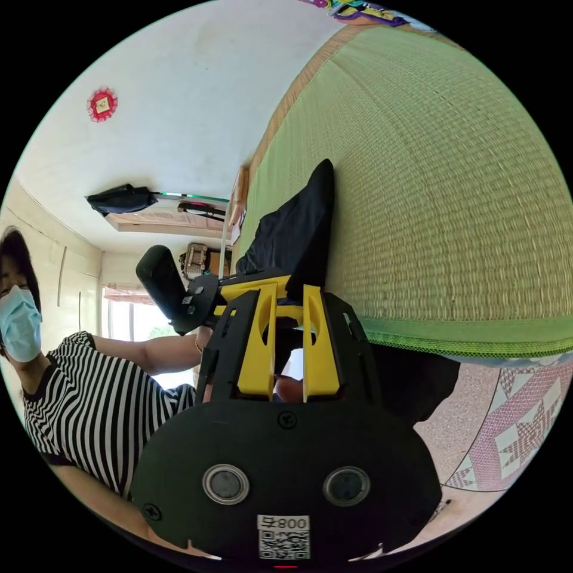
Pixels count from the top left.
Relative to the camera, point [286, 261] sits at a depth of 33 cm.
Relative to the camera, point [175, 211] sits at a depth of 139 cm.
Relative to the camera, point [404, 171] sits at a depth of 12 cm.
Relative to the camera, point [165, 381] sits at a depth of 259 cm.
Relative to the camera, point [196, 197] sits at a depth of 122 cm.
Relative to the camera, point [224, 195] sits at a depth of 126 cm.
